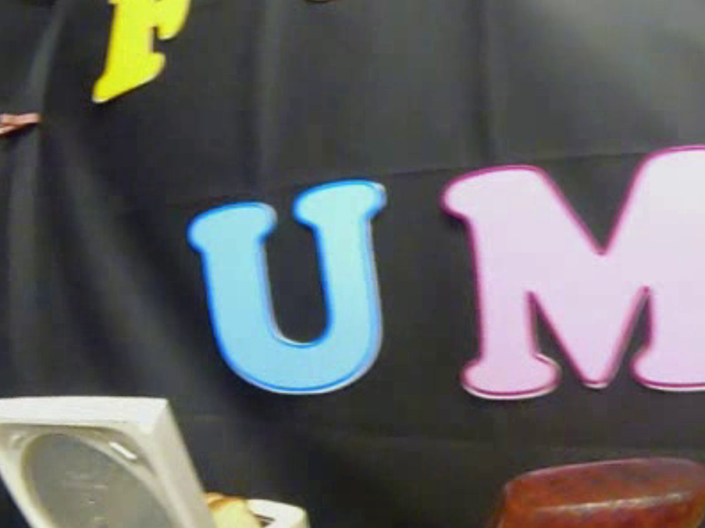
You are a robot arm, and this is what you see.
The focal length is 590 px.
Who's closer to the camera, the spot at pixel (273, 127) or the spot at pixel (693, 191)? In the comparison between the spot at pixel (273, 127) and the spot at pixel (693, 191), the closer to the camera is the spot at pixel (693, 191).
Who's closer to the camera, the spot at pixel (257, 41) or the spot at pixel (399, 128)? In the comparison between the spot at pixel (257, 41) and the spot at pixel (399, 128), the closer to the camera is the spot at pixel (399, 128).
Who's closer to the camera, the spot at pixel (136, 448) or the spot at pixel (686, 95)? In the comparison between the spot at pixel (136, 448) and the spot at pixel (686, 95), the closer to the camera is the spot at pixel (136, 448).
